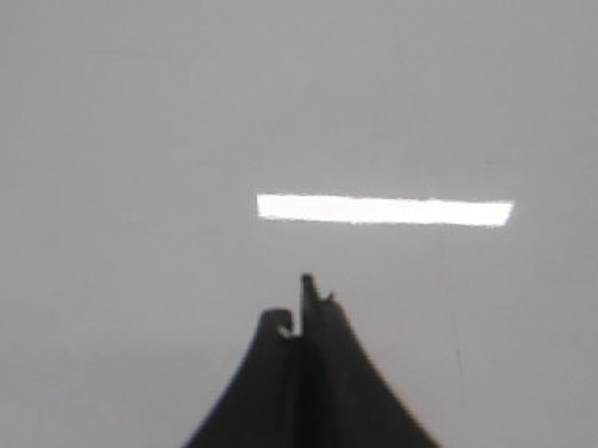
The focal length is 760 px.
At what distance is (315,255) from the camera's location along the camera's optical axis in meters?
0.368

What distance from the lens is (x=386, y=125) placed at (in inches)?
14.58

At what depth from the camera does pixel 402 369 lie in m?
0.364

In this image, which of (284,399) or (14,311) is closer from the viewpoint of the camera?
(284,399)

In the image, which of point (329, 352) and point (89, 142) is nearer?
point (329, 352)

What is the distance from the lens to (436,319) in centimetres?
36.5

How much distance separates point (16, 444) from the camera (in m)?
0.368

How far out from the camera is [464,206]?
367 millimetres

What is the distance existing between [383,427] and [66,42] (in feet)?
1.118

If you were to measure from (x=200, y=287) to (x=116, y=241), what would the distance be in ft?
0.152

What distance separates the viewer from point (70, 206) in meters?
0.373

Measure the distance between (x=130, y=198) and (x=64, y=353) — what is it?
7.9 cm

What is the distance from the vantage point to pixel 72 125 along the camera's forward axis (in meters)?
0.375

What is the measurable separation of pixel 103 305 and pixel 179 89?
110mm

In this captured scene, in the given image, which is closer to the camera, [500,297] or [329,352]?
[329,352]

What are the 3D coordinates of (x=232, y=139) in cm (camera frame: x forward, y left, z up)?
(37.2, 3.2, 4.1)

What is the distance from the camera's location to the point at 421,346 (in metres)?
0.364

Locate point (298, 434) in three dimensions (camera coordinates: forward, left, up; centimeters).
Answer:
(8.8, 0.0, -2.3)

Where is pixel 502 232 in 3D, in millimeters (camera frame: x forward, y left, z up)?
(366, -96, -4)

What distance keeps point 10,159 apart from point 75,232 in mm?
49

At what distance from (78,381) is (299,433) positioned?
0.988ft
